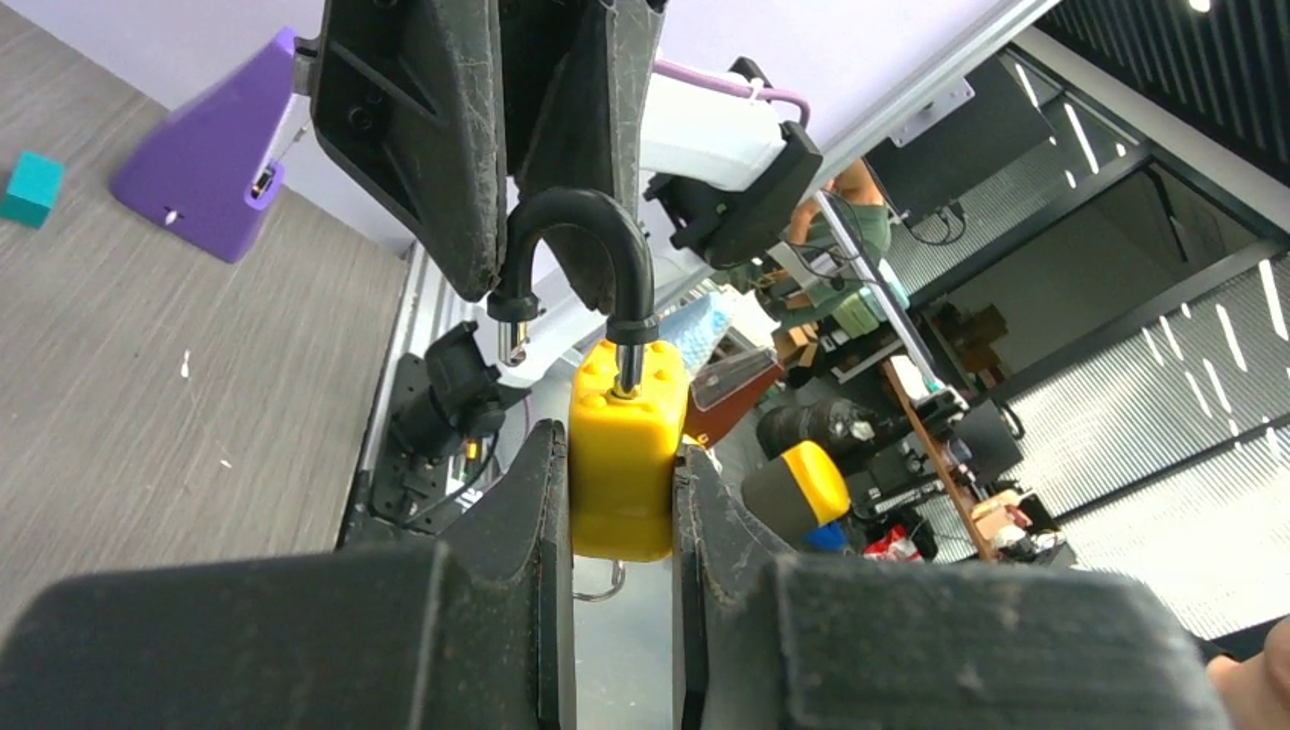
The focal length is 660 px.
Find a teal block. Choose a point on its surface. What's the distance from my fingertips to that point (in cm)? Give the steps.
Where the fingertips would meet: at (630, 447), depth ≈ 14.9 cm
Teal block: at (25, 213), depth ≈ 47.6 cm
Forward = object depth - fingertip depth = 47.6 - 14.9 = 32.7 cm
Right of the fingertips ≈ -45.0 cm
Down from the fingertips ≈ -13.0 cm
Straight-line distance = √(forward² + right² + down²) = √(32.7² + (-45.0)² + (-13.0)²) = 57.1 cm
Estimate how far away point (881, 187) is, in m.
0.93
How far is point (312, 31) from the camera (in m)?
0.66
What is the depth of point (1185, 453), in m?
3.49
